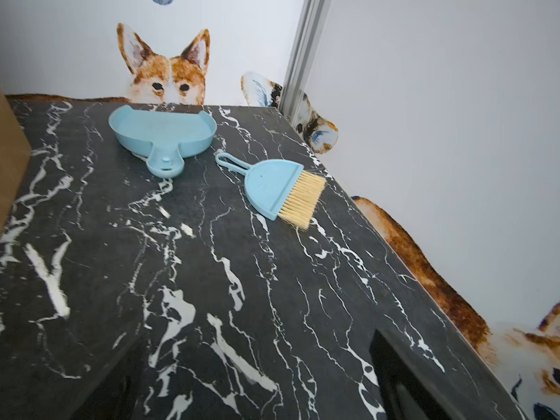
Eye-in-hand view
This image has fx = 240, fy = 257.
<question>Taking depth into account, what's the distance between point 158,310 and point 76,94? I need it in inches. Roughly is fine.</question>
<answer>Approximately 16 inches.</answer>
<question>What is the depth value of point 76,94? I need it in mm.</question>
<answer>That's 368 millimeters.</answer>
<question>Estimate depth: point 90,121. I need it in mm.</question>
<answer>Close to 325 millimeters.</answer>
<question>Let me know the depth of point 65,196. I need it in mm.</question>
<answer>Somewhere near 233 millimeters.</answer>
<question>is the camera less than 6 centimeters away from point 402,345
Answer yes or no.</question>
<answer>no</answer>
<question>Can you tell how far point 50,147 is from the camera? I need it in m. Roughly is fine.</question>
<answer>It's roughly 0.27 meters from the lens.</answer>
